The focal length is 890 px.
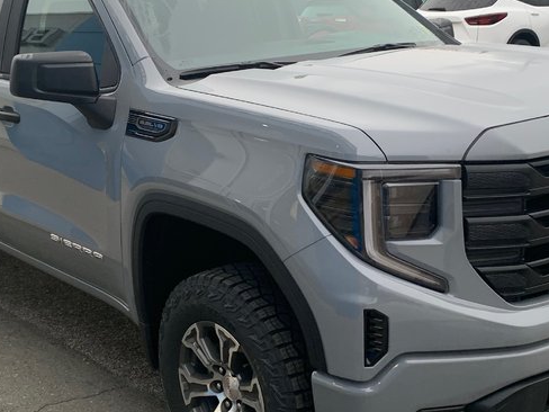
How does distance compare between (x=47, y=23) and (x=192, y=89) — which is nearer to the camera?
(x=192, y=89)

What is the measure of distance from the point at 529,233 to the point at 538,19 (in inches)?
463

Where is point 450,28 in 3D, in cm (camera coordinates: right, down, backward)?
(94, -95, -478)

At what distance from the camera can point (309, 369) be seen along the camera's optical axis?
9.20ft

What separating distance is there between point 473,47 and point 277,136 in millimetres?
1485

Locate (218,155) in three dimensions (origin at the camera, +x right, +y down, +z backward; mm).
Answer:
(-183, -164, -2905)

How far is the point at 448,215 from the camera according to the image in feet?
8.24

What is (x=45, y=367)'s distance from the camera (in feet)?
14.4

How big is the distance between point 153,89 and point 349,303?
1.20 meters

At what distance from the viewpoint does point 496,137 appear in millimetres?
2517

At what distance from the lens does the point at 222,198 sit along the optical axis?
287 centimetres

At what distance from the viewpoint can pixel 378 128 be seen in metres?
2.56

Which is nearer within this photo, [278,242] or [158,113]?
[278,242]

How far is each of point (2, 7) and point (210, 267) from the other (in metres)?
1.84

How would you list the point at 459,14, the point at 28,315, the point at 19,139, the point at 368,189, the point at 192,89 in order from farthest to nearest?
the point at 459,14, the point at 28,315, the point at 19,139, the point at 192,89, the point at 368,189

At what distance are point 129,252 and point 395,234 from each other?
48.8 inches

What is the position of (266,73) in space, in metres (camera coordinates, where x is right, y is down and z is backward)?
(-0.03, -0.49, -3.30)

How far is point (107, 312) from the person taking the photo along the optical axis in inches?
203

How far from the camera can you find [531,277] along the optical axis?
2608mm

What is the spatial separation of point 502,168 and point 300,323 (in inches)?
29.4

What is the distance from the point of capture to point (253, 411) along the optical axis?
9.91 feet

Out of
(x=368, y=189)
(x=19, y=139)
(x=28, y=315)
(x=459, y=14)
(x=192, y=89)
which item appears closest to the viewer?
(x=368, y=189)

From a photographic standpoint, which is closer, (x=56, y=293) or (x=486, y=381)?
(x=486, y=381)
